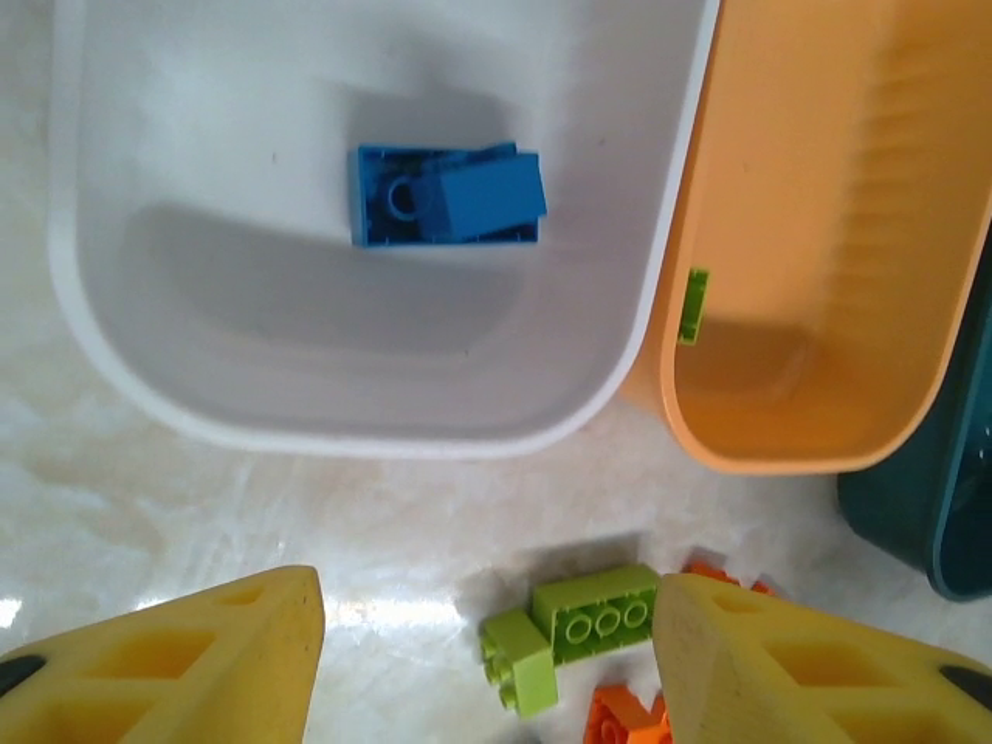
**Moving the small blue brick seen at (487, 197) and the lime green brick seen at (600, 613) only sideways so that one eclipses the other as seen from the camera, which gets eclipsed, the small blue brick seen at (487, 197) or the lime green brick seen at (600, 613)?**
the lime green brick

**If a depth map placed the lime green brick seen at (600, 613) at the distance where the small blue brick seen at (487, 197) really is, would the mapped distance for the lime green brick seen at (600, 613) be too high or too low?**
too low

